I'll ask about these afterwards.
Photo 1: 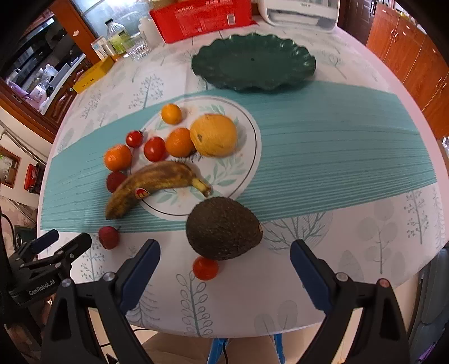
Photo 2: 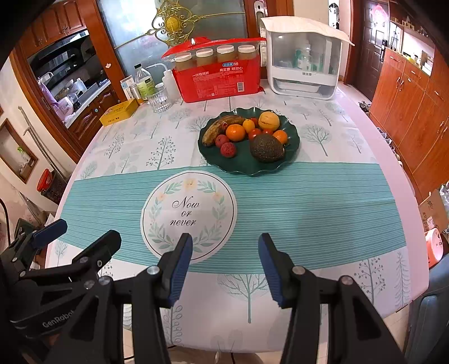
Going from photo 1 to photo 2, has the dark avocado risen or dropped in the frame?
risen
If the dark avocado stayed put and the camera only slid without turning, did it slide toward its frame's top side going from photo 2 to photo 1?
yes
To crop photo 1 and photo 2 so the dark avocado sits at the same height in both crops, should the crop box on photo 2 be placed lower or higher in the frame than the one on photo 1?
higher
